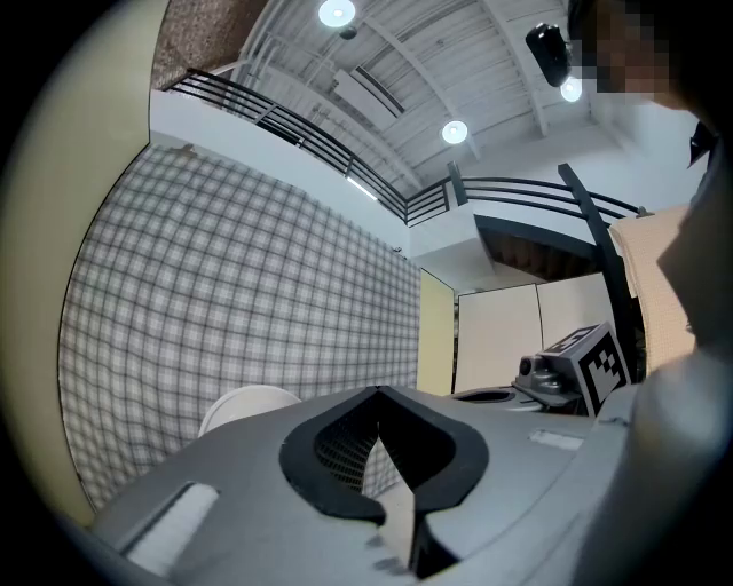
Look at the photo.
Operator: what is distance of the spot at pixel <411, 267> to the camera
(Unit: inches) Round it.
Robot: 51 inches
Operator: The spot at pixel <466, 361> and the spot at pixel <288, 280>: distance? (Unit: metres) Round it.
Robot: 1.85 metres
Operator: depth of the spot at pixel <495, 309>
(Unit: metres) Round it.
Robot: 1.60 metres
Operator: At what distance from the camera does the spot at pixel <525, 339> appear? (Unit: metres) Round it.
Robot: 1.30 metres
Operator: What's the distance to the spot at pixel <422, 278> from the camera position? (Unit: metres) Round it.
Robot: 1.36 metres
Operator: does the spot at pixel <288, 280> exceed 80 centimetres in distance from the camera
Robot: no
